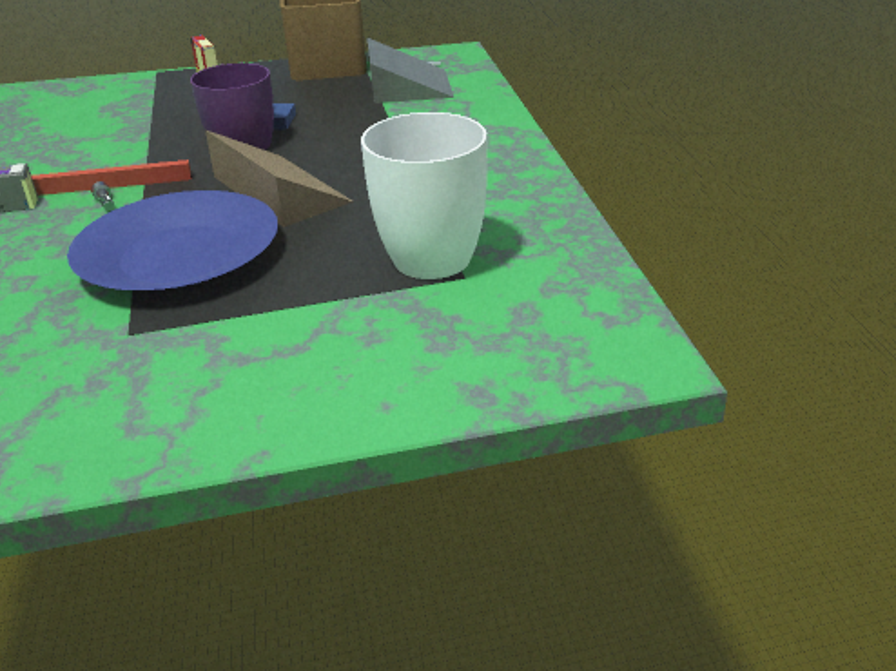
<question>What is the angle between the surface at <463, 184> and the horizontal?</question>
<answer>Roughly 89 deg</answer>
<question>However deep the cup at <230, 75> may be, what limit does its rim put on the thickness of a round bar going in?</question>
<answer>Roughly 0.07 meters</answer>
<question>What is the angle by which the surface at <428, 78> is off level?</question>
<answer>Roughly 26 deg</answer>
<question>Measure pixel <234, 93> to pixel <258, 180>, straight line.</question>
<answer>Roughly 0.12 meters</answer>
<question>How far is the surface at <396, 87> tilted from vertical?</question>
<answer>Roughly 0 deg</answer>
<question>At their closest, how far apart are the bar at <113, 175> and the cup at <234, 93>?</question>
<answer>Roughly 0.04 meters</answer>
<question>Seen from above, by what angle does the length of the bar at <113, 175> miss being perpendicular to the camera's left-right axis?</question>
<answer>Roughly 83 deg</answer>
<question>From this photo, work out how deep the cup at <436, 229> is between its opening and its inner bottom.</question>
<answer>Roughly 0.10 meters</answer>
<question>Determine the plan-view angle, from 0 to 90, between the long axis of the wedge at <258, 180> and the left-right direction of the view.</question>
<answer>Roughly 52 deg</answer>
